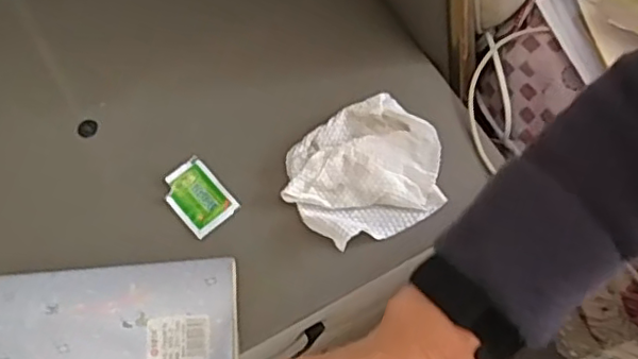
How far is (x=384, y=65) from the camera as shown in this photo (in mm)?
550

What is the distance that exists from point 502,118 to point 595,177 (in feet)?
1.035

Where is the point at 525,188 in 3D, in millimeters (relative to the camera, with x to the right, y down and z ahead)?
(99, 4, 310)

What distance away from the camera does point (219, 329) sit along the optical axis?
1.432 feet

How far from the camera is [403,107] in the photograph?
0.517 meters

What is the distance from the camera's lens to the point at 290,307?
1.553ft

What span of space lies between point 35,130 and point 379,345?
35.3 centimetres

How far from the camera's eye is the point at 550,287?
0.992ft

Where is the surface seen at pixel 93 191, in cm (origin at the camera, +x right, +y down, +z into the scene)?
(-17.6, 1.0, 50.5)

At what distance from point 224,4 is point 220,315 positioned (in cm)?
28.6

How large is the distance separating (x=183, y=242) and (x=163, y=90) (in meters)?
0.141

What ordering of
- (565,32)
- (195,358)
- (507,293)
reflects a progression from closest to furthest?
(507,293), (195,358), (565,32)

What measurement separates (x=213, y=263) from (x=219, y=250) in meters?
0.021

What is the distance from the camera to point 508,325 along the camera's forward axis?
305mm

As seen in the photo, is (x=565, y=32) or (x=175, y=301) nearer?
(x=175, y=301)

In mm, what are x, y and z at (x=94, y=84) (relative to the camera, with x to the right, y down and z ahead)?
(-190, -80, 549)

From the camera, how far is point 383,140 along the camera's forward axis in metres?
0.504

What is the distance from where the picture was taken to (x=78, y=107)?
539 mm

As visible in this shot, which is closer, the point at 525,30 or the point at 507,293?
the point at 507,293

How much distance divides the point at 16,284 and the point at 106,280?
64mm

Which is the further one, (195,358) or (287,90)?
(287,90)

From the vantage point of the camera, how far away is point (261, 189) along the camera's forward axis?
505 millimetres

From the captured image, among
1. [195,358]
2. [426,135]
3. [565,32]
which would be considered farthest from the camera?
[565,32]
